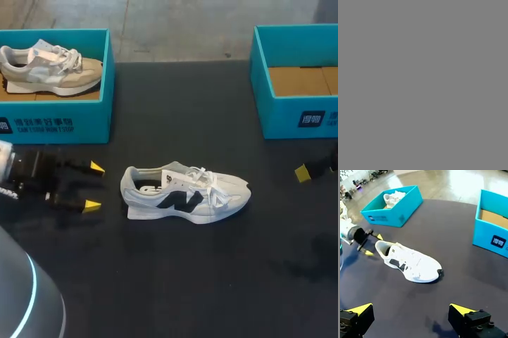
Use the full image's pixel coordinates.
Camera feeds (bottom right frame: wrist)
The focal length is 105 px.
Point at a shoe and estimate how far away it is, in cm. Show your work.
Location: (408, 260)
Endpoints: (402, 273), (412, 249)
Size in the image = sqrt((412 - 402)^2 + (273 - 249)^2) = 26 px
Real size: about 10.2 cm
Depth = focal length * real size / size in the image = 105 * 10.2 / 26 = 41.2 cm
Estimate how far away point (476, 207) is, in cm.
47.5
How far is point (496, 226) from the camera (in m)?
0.24
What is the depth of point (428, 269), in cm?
35.8
